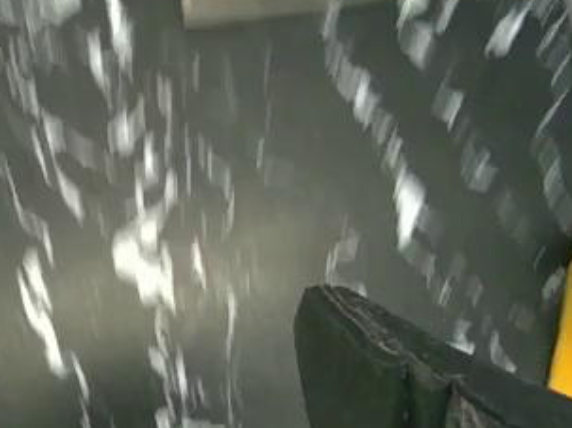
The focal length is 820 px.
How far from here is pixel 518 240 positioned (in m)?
0.414

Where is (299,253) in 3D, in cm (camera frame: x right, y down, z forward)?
(0.4, 1.8, 39.5)

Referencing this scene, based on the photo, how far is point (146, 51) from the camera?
0.396 metres

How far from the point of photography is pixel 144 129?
39.1 centimetres

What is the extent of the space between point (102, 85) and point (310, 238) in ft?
0.405

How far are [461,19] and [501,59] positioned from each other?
2.7 centimetres

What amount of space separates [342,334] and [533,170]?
0.314m

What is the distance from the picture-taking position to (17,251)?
372 mm

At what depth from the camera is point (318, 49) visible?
16.19 inches

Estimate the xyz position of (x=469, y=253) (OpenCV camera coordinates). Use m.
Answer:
(0.081, 0.018, 0.409)

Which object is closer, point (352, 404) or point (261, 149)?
point (352, 404)

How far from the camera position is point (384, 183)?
1.335 ft

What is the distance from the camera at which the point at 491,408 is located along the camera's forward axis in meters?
0.093

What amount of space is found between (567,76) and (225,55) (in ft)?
0.536

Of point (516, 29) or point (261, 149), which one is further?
point (516, 29)

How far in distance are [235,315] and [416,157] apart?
0.115 metres

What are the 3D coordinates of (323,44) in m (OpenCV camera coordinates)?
(0.016, -0.083, 0.412)

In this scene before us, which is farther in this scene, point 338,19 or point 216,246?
point 338,19

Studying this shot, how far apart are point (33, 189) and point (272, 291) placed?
123 millimetres

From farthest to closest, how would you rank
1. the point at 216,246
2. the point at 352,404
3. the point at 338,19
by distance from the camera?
the point at 338,19 > the point at 216,246 > the point at 352,404

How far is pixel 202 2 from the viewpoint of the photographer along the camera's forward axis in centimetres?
39.9

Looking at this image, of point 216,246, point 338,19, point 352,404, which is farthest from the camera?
point 338,19

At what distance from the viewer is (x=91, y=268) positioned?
37.7cm
